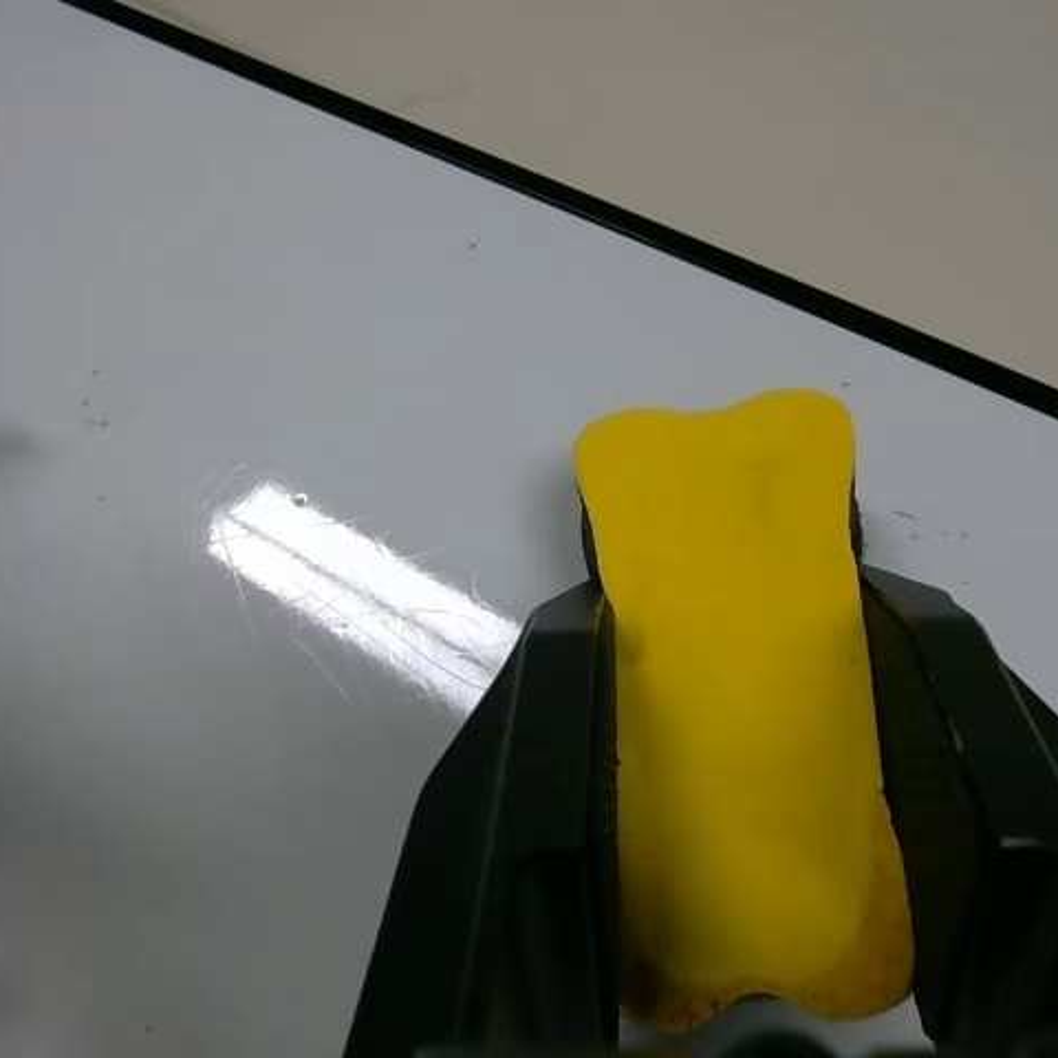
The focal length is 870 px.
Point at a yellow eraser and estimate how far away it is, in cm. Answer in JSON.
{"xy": [761, 882], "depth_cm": 8.2}
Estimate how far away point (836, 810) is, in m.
0.083
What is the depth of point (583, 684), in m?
0.076
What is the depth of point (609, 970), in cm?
6.8
